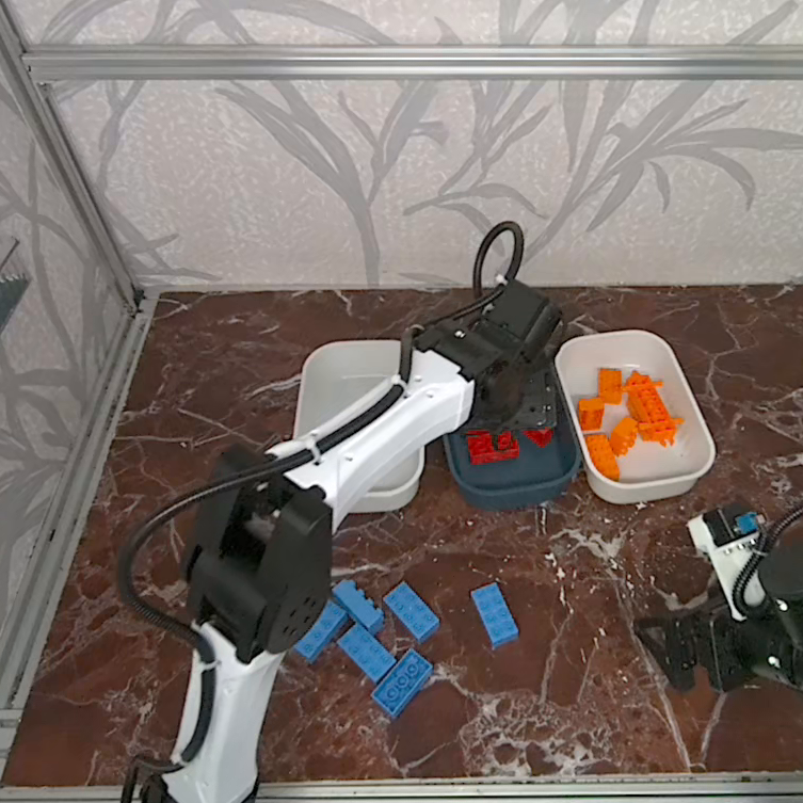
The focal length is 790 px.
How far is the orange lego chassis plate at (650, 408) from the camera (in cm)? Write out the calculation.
Endpoints: (630, 371), (670, 444)
True size ≈ 11.1 cm
Size in the image = √((670 − 630)² + (444 − 371)²) = 83 px
Distance = focal length × true size / size in the image = 790 × 11.1 / 83 = 105.7 cm
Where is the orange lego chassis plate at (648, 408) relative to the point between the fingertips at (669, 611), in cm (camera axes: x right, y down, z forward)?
4.5, -17.6, 28.4
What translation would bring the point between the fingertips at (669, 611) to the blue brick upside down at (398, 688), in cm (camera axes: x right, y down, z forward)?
-26.7, 10.8, 8.3
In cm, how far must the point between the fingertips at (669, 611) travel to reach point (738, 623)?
10.4
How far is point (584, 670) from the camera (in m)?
0.86
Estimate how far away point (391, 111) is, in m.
1.04
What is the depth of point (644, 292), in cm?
124.7
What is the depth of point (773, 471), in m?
1.03
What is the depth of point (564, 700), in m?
0.84
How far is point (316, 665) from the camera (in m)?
0.86
